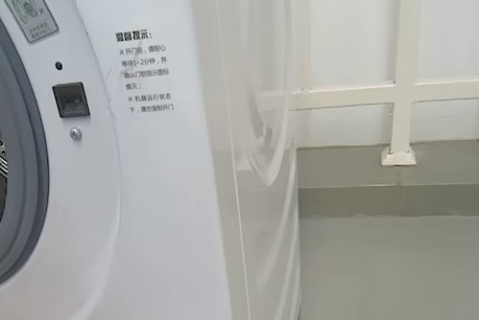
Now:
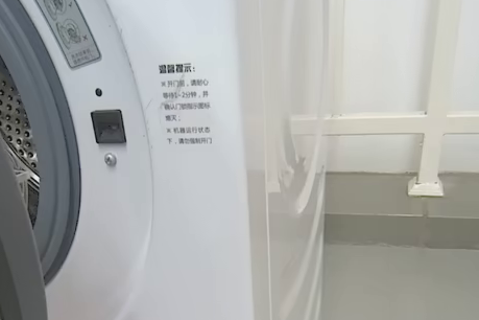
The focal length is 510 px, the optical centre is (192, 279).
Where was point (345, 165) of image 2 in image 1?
[318, 140]
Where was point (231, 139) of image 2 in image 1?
[191, 103]
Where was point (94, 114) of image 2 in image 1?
[56, 88]
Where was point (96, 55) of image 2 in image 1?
[53, 28]
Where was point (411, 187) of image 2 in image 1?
[384, 157]
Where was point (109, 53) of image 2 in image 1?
[66, 25]
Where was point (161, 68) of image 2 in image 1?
[118, 36]
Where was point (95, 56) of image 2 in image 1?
[52, 29]
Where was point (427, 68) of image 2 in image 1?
[394, 38]
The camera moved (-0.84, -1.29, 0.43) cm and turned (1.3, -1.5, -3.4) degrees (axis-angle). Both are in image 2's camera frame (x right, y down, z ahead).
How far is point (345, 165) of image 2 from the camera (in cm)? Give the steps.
Match in image 1: (318, 140)
Lens distortion: small
Without the rotation = (318, 140) rotated by (-1.3, 1.5, 3.4) degrees = (339, 160)
Shift in x = 339 − 345 = -6 px, too small to triangulate
Depth ≈ 110.8 cm
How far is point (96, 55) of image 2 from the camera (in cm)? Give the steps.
Match in image 1: (53, 28)
Lens distortion: small
Without the rotation = (53, 28) rotated by (-1.3, 1.5, 3.4) degrees = (83, 37)
Shift in y = 37 − 55 = -18 px
Pixels from centre = 37 − 279 = -242 px
Depth = (focal length × move down − pixels from centre × move ahead) ÷ shift = (510 × (-1.29) − (-242) × 0.43) ÷ (-18) = (-657.9 − (-104.06)) ÷ (-18) = -553.84 ÷ (-18) = 30.8 cm
